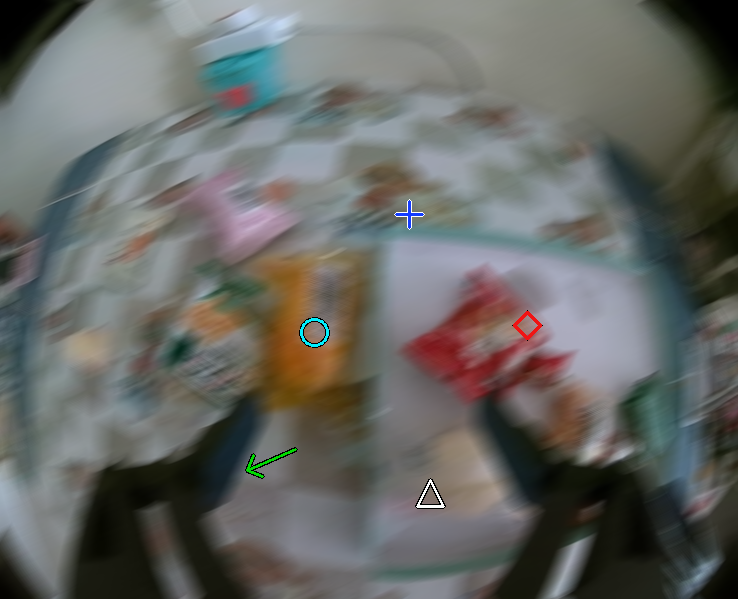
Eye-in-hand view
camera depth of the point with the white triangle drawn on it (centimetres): 11.9
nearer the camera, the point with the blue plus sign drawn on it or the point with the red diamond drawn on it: point with the red diamond drawn on it
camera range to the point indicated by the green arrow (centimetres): 16.3
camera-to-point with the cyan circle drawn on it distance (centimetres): 14.9
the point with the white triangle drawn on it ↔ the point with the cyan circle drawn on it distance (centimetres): 10.4
